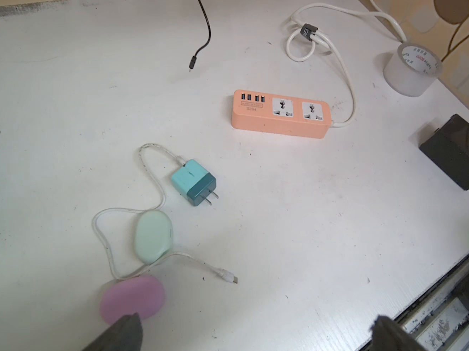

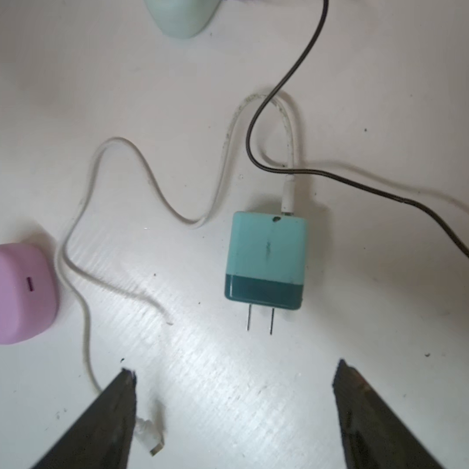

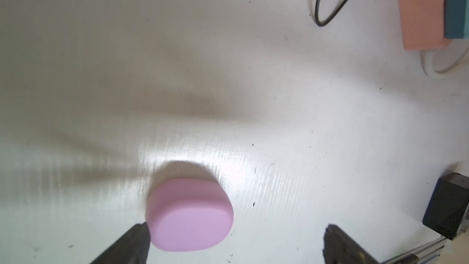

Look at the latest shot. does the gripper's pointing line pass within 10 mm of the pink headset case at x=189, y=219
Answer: No
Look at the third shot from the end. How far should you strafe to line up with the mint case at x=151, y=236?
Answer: Left 117 mm
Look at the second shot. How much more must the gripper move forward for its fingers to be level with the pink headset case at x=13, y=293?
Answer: 77 mm
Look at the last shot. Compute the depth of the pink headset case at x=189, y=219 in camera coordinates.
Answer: 113 mm
